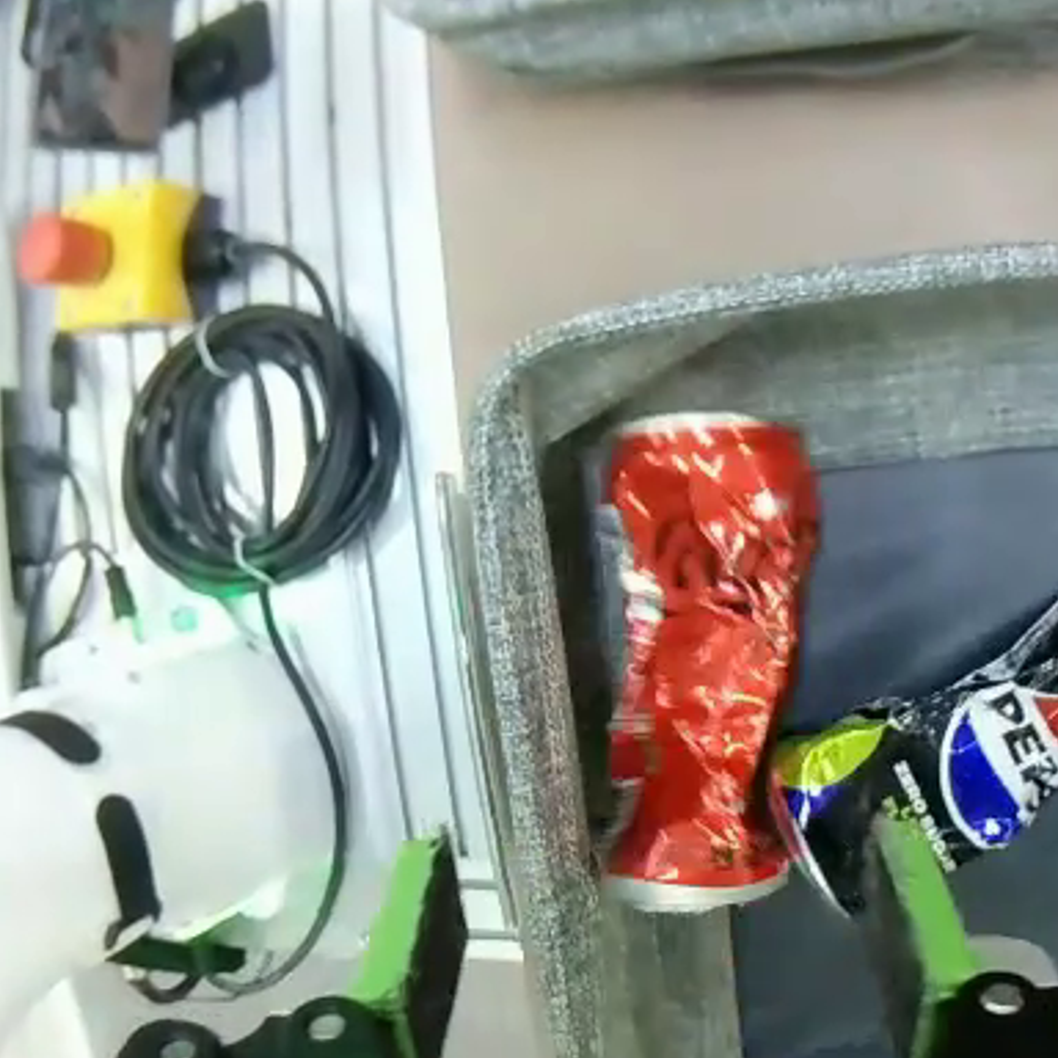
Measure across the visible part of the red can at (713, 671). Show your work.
True size ~ 12.4 cm
Edges: (712, 908), (715, 415)
Apparent size = sqrt((715 - 712)**2 + (908 - 415)**2) = 493 px
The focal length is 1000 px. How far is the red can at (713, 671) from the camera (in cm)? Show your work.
Depth = focal length * true size / apparent size = 1000 * 12.4 / 493 = 25.2 cm
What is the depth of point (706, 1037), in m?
0.320
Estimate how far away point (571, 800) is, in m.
0.260
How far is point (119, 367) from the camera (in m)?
0.507
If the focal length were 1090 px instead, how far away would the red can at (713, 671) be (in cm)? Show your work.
Depth = focal length * true size / apparent size = 1090 * 12.4 / 493 = 27.4 cm
